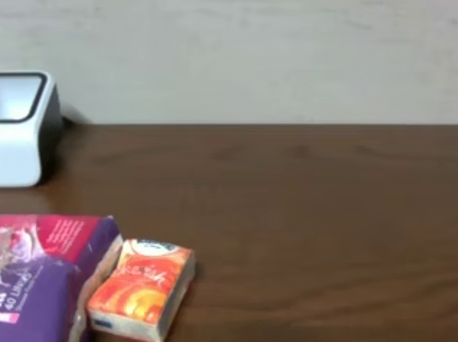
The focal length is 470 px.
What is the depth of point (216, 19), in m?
0.53
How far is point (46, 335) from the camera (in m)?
0.24
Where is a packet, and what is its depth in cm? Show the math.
Pixel: (133, 303)
Endpoints: (120, 334), (161, 244)
Span in pixels = sqrt((161 - 120)^2 + (334 - 244)^2) = 99 px
Real span: about 6.7 cm
Depth = focal length * real span / span in pixels = 470 * 6.7 / 99 = 31.8 cm
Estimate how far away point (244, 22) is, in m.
0.54
